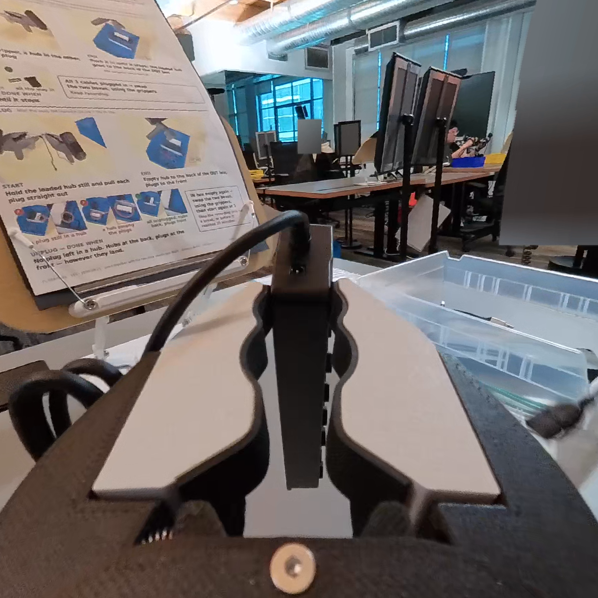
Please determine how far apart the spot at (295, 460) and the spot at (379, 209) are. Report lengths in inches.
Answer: around 134.8 inches
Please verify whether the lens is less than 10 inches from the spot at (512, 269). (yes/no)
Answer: no
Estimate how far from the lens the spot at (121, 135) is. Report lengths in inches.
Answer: around 17.3 inches
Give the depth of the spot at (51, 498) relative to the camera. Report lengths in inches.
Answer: around 2.4 inches
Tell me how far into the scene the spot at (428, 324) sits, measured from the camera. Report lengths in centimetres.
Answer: around 44.6 centimetres
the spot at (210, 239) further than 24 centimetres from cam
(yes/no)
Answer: yes
